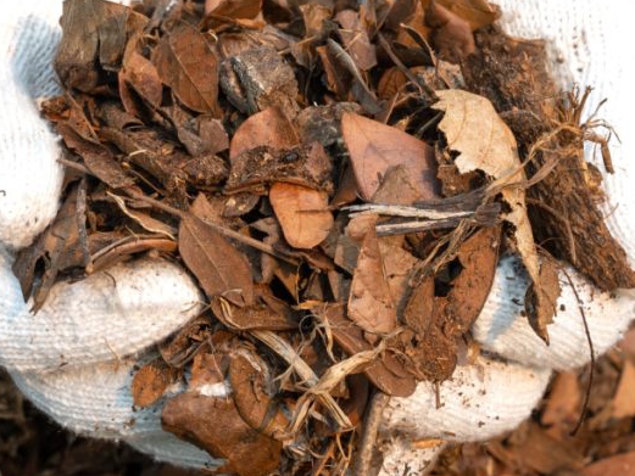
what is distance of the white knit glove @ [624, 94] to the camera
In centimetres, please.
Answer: It's 62.4 centimeters away.
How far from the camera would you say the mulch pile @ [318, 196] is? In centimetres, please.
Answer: Roughly 59.8 centimeters.
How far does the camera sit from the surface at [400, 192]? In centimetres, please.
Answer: Close to 59.4 centimeters.
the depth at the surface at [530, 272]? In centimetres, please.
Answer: The surface at [530, 272] sits about 59.5 centimeters away.
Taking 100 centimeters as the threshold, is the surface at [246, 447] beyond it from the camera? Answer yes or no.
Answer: No.
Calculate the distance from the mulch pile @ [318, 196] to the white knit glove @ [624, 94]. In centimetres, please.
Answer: They're about 10.9 centimeters apart.
